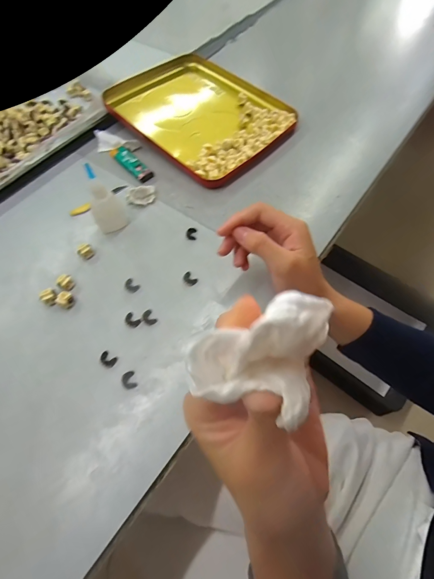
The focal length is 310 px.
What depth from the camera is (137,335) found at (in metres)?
0.317

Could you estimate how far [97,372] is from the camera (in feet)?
0.981

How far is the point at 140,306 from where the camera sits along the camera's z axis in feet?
1.091

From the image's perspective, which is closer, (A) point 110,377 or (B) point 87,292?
(A) point 110,377

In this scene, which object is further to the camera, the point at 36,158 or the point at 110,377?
the point at 36,158

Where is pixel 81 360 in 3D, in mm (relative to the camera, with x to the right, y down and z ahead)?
(-134, 70, 307)

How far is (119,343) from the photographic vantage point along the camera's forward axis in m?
0.313

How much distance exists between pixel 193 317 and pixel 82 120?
37.3 centimetres

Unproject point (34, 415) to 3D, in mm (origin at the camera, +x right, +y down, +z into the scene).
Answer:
(-167, 115, 284)

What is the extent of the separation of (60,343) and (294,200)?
0.326 metres

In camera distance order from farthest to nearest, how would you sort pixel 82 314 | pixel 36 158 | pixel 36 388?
1. pixel 36 158
2. pixel 82 314
3. pixel 36 388

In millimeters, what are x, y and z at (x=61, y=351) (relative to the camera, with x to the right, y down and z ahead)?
(-157, 62, 312)

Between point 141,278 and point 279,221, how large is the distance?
0.166m

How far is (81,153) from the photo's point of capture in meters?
0.456

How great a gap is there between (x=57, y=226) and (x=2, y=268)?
0.261 ft

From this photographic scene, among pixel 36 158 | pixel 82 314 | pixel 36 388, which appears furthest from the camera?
pixel 36 158

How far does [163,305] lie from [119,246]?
10.0cm

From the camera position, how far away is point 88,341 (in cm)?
31.6

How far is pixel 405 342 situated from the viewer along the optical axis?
325 mm

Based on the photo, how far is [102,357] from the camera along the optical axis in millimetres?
304

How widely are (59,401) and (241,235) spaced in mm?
229

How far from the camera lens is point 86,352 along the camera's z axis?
310 mm

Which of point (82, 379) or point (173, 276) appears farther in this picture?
point (173, 276)
